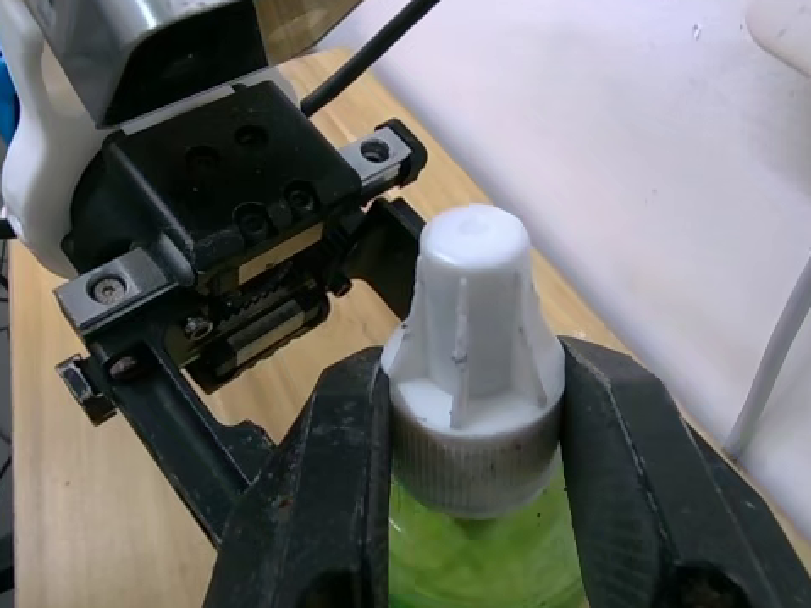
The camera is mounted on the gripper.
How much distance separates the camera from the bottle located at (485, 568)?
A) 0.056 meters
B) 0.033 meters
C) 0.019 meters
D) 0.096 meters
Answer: D
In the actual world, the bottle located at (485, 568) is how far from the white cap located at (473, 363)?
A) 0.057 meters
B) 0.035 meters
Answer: B
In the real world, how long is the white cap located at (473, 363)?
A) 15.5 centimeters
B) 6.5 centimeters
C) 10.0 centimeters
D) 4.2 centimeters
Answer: D
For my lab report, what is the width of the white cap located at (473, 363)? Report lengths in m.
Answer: 0.023 meters
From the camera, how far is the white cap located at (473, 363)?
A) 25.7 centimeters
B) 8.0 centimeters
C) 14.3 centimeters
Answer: B
